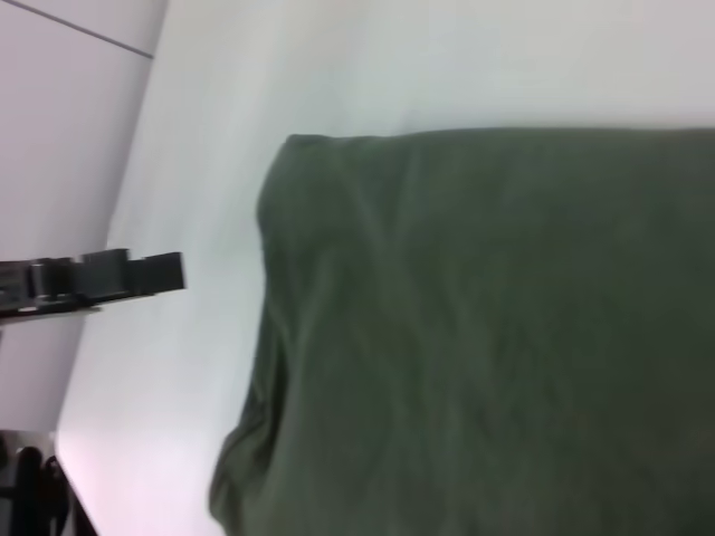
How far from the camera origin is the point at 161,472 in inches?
18.80

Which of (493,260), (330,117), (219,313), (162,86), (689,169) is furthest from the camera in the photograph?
(162,86)

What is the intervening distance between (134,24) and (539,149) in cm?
57.3

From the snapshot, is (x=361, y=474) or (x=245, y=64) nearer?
(x=361, y=474)

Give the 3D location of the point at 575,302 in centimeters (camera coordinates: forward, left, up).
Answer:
(22.9, -7.1, -1.1)

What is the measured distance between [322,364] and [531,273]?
118mm

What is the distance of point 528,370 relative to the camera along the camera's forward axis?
0.237m

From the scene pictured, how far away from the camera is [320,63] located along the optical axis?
40.9 cm

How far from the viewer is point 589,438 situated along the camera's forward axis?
0.216 meters

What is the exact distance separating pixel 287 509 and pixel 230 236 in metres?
0.211

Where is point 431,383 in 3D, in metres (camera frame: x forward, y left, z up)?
(0.270, -0.027, -0.045)

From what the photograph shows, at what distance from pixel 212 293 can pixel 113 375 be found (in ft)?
0.626

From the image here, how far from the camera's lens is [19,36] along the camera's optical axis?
2.098ft

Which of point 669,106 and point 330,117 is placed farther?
point 330,117

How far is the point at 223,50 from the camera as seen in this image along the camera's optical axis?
1.792 feet

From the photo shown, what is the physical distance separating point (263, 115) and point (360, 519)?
0.284 m

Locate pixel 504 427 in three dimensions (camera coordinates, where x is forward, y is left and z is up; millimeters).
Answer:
(241, -49, -56)

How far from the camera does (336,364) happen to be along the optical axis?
12.30 inches

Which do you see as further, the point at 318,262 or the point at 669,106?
the point at 318,262

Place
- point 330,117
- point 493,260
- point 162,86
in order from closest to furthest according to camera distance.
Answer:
point 493,260 → point 330,117 → point 162,86

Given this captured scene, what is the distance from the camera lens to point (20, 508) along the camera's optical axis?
2.040 meters

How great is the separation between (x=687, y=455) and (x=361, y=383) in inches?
5.57

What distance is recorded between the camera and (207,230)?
0.504 m
